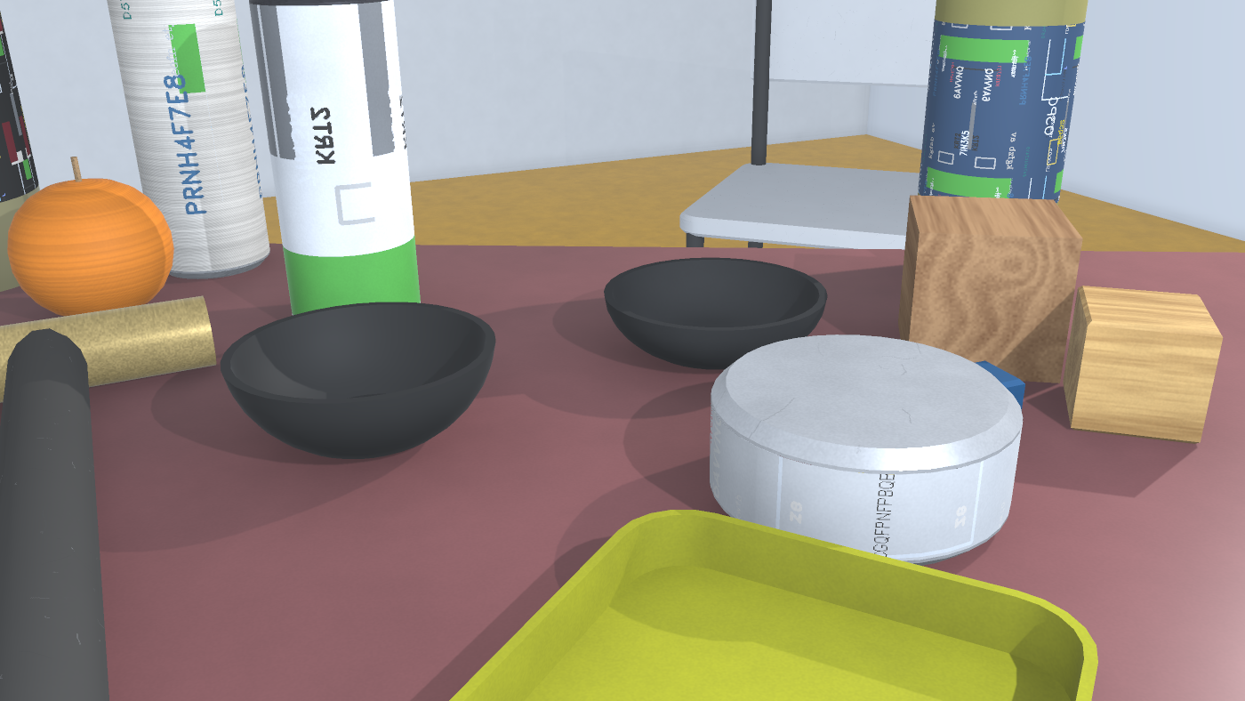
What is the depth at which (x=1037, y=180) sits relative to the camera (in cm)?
44.4

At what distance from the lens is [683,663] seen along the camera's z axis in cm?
23.6

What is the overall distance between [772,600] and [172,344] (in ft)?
0.808

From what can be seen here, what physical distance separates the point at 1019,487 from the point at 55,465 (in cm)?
26.9

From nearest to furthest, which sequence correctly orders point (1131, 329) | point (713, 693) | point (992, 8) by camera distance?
point (713, 693)
point (1131, 329)
point (992, 8)

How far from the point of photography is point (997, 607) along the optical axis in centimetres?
23.5

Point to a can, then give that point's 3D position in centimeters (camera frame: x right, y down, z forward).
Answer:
(865, 445), at (6.0, 2.3, 26.2)

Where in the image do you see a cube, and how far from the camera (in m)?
(991, 281), 0.371 m

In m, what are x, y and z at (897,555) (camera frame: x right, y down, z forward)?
(0.070, 0.052, 0.268)

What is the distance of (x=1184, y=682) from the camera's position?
9.14 inches

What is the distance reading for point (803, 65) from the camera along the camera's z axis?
1854 millimetres

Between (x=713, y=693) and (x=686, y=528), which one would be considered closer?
(x=713, y=693)

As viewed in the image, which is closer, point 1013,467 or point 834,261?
point 1013,467

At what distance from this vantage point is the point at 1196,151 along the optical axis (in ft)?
10.290

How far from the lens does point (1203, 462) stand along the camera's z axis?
1.066 ft

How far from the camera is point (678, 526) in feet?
0.875

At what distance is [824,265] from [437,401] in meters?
0.257

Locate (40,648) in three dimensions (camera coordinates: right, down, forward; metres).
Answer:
(-0.114, 0.059, 0.208)

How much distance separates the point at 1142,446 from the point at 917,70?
1573 millimetres
